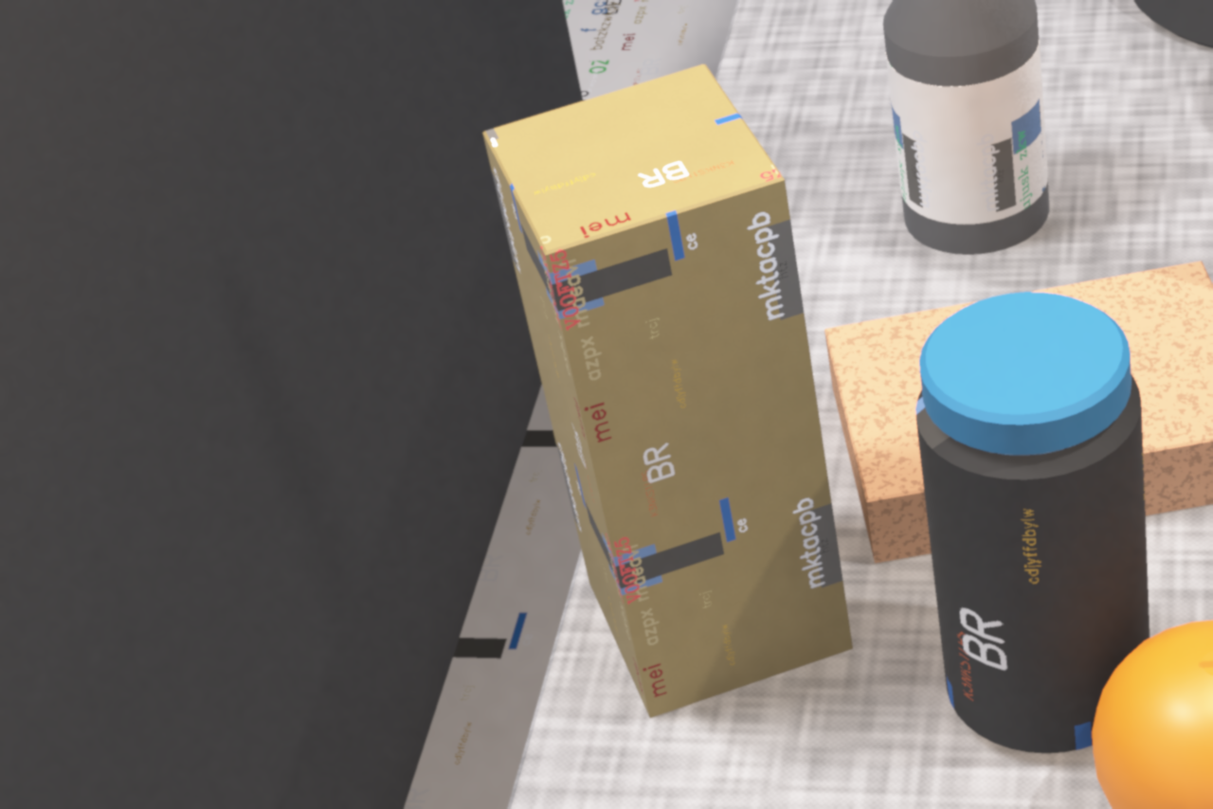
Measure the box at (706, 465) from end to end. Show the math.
Physical size ≈ 20.1 cm
Edges: (618, 90), (757, 680)
Size in pixels = √((757 - 618)² + (680 - 90)²) = 606 px
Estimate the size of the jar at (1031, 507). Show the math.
Physical size ≈ 14.5 cm
Edges: (1024, 292), (1041, 752)
Size in pixels = √((1041 - 1024)² + (752 - 292)²) = 460 px
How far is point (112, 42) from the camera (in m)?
1.216
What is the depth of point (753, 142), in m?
0.701
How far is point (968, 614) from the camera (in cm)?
72.4
